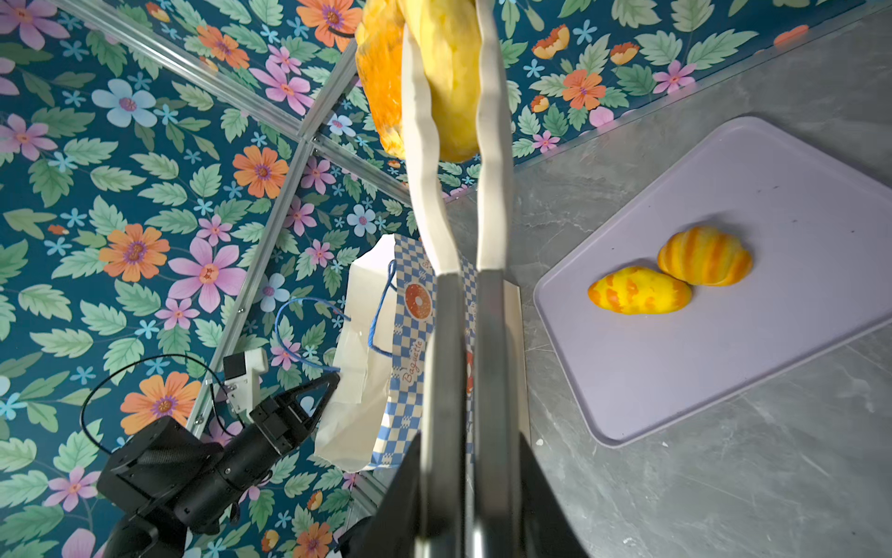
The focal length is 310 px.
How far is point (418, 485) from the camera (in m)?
0.071
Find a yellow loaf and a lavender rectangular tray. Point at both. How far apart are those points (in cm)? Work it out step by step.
Yellow loaf: pixel (704, 256), depth ≈ 35.9 cm
Lavender rectangular tray: pixel (648, 368), depth ≈ 40.3 cm
Difference in the image plane ≈ 13.9 cm
Depth difference = 40.3 − 35.9 = 4.4 cm
Straight-line distance = √(difference in the image plane² + depth difference²) = √(13.9² + 4.4²) = 14.6 cm
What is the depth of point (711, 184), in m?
0.417
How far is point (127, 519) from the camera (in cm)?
32.0
